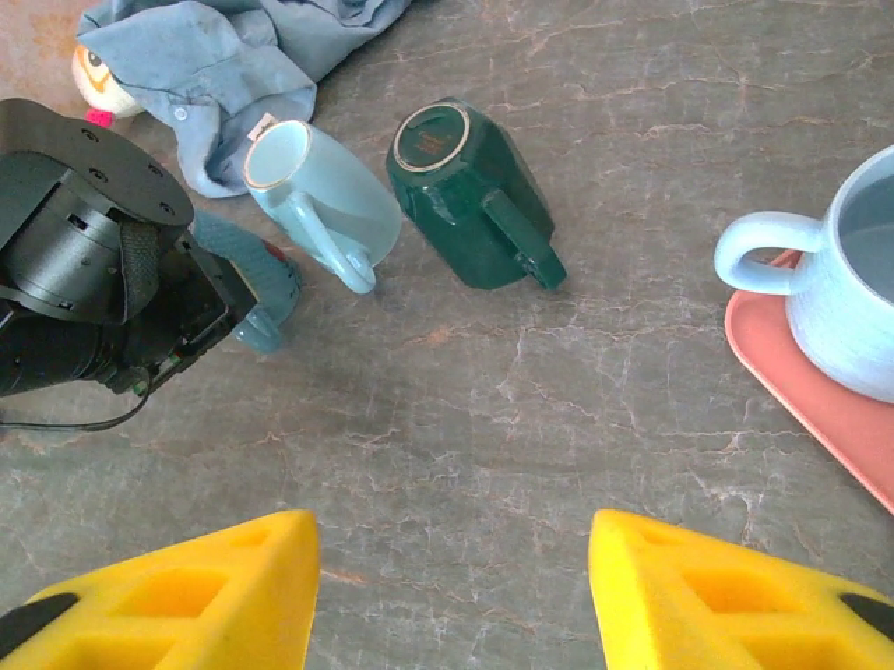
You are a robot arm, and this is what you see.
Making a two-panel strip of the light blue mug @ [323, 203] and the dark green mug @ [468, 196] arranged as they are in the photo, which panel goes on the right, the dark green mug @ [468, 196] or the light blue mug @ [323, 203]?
The dark green mug
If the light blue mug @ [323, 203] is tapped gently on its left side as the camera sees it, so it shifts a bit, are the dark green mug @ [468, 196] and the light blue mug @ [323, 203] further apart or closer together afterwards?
Closer together
